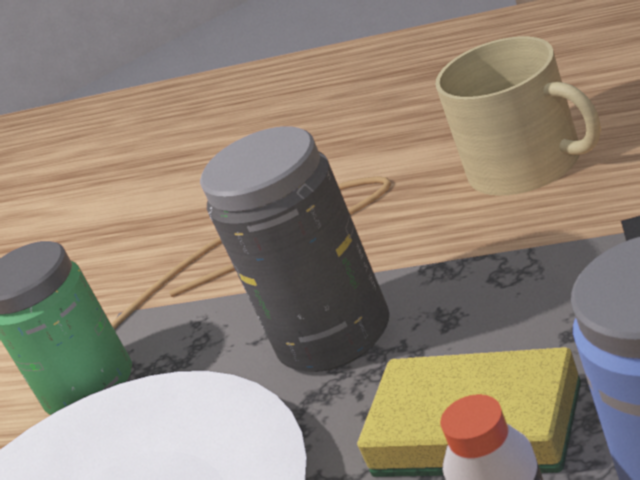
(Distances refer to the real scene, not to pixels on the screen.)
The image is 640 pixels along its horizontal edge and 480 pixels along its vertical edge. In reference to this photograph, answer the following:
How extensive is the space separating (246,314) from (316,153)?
18.6cm

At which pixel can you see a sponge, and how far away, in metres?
(438,381), 0.717 metres

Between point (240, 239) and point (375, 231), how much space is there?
0.200 metres

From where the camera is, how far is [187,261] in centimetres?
98.7

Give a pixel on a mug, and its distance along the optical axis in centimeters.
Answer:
[516,119], 87.2 centimeters

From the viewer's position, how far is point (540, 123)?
0.879 meters

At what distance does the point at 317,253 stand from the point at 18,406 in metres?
0.289

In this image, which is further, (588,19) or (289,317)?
(588,19)

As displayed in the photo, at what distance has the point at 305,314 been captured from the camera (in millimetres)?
778

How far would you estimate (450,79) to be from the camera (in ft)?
3.049

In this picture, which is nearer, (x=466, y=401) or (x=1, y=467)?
(x=466, y=401)

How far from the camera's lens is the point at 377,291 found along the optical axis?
81.0 cm

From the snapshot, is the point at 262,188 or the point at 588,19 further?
the point at 588,19

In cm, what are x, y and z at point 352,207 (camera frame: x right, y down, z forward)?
(2.5, -2.5, 96.3)

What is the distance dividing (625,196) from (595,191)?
0.025 metres

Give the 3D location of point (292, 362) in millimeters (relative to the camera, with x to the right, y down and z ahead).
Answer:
(-18, 81, 810)

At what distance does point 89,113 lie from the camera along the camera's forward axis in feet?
4.405

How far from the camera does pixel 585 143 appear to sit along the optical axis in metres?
0.874

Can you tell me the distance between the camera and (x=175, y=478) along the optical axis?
0.767 metres
